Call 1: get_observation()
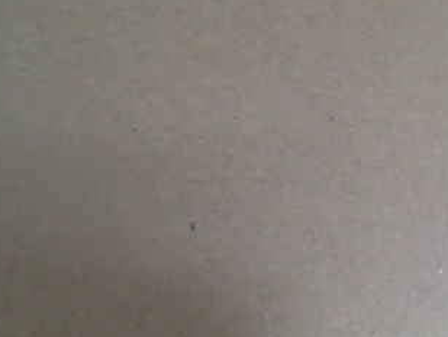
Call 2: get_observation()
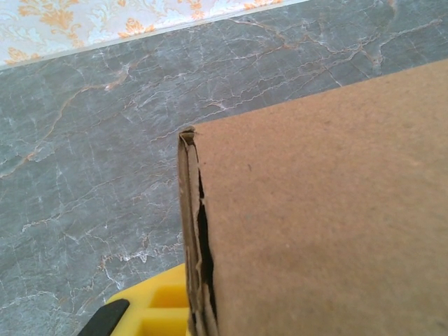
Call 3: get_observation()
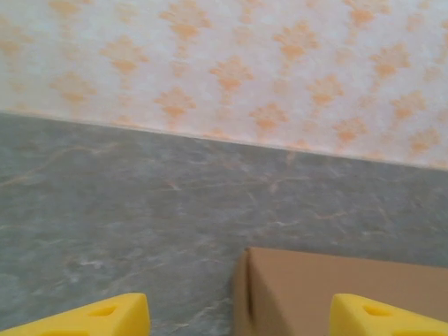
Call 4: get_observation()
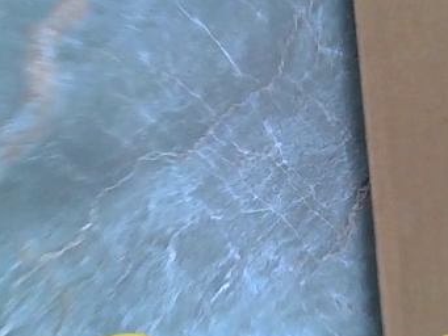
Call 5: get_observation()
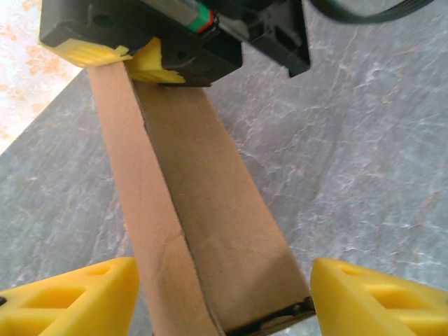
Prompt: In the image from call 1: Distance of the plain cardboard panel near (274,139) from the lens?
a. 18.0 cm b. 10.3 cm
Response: b

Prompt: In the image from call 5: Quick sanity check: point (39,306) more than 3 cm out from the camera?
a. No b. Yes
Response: b

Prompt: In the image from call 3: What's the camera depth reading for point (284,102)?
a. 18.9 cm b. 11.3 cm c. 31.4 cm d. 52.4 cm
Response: d

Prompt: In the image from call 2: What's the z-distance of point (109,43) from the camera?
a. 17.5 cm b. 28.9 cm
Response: b

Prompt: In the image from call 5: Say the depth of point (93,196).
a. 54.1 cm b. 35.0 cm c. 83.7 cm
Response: b

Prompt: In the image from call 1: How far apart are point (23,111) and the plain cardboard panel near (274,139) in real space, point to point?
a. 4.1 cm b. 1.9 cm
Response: a

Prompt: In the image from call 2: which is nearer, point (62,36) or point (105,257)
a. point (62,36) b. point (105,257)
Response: b

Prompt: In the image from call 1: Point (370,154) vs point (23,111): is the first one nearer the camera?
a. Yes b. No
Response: b

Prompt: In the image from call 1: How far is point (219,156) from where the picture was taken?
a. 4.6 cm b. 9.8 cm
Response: b

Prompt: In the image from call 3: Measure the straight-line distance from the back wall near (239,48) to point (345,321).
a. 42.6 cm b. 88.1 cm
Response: a

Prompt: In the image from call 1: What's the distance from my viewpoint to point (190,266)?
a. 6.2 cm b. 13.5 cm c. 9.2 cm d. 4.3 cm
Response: c

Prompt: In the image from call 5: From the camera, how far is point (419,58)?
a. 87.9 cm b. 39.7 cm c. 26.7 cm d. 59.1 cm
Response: c

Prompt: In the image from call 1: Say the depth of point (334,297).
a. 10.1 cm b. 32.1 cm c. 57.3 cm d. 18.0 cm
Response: a

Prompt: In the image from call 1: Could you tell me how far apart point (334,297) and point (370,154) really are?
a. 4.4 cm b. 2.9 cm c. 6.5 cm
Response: b

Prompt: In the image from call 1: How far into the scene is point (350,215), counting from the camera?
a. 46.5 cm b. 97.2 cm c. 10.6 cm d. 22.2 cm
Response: c

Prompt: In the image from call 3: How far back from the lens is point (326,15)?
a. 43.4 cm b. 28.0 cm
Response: a

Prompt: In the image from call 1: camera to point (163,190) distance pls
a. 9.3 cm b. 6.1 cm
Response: a

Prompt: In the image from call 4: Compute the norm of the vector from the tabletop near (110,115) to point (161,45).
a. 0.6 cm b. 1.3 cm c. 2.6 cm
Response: c

